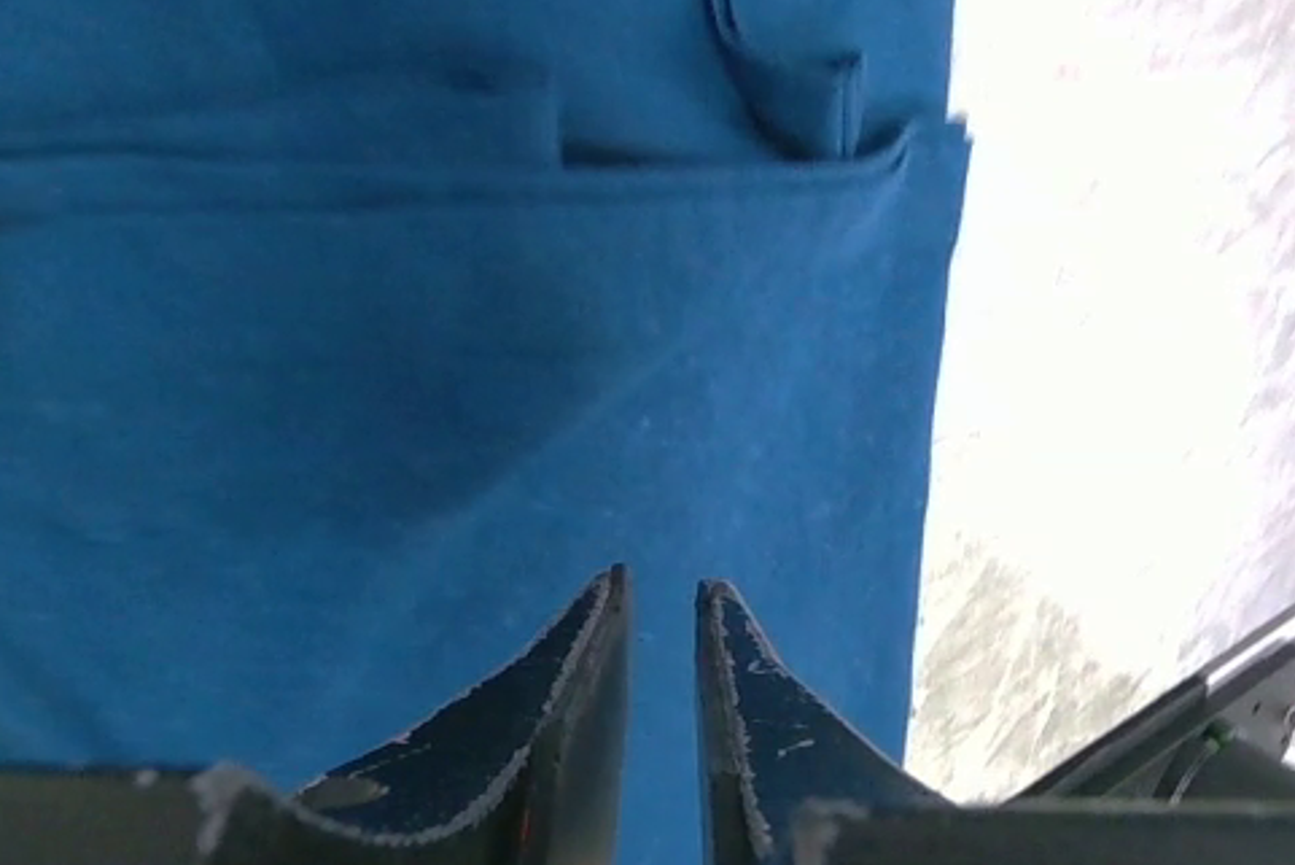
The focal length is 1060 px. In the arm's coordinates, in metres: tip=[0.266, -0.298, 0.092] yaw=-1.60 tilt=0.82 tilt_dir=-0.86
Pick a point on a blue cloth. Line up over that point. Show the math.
Blue cloth: pixel (389, 233)
Where the gripper would land: (469, 477)
Gap right in the picture ≈ -0.013 m
Gap up in the picture ≈ 0.047 m
Picture right, in the arm's axes = (cos(yaw), sin(yaw)) = (cos(-1.60), sin(-1.60)) = (-0.029, -1.000)
Picture up, in the arm's axes = (-sin(yaw), cos(yaw)) = (1.000, -0.029)
Move = gap right · picture right + gap up · picture up = -0.013 · (-0.029, -1.000) + 0.047 · (1.000, -0.029) = (0.047, 0.012) m
Target = tip + move = (0.266, -0.298) + (0.047, 0.012) = (0.313, -0.286) m
Distance to move = √(0.047² + 0.012²) = 0.049 m
Lined up before moving (within 0.02 m)? 0.049 ≥ 0.02, so no
